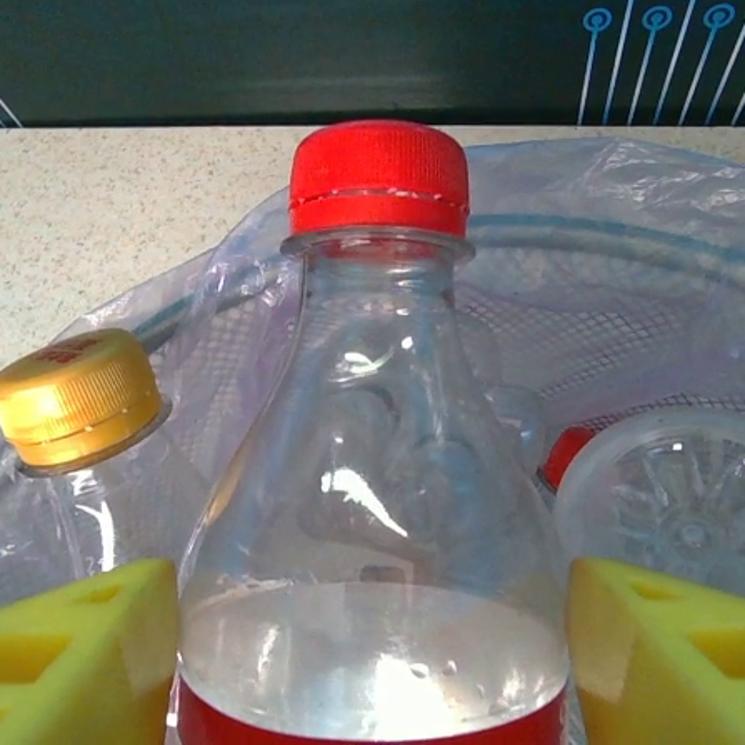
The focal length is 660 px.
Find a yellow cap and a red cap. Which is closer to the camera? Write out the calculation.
Yellow cap: at (70, 402), depth: about 12.2 cm
Red cap: at (367, 170), depth: about 9.8 cm
Depths: 9.8 < 12.2
Closer: red cap
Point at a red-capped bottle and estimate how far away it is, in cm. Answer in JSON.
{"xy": [374, 590], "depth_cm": 8.8}
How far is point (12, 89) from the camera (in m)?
0.561
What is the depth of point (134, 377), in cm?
12.9
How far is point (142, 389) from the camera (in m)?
0.130
